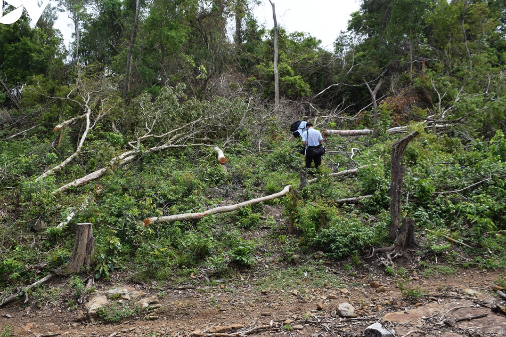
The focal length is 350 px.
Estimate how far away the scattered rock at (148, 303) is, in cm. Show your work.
Edge pixels: (137, 306), (159, 300)
True size: about 26.4 cm
Size in pixels = sqrt((159 - 137)^2 + (306 - 300)^2) = 23 px
Depth = focal length * true size / size in pixels = 350 * 26.4 / 23 = 401.7 cm
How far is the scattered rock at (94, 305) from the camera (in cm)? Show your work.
Edge pixels: (105, 295), (88, 315)
True size: about 31.1 cm
Size in pixels = sqrt((105 - 88)^2 + (315 - 295)^2) = 26 px
Depth = focal length * true size / size in pixels = 350 * 31.1 / 26 = 418.7 cm
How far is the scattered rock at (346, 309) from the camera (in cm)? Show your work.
Edge pixels: (336, 309), (354, 309)
True size: about 18.8 cm
Size in pixels = 354 - 336 = 18 px
Depth = focal length * true size / size in pixels = 350 * 18.8 / 18 = 365.6 cm
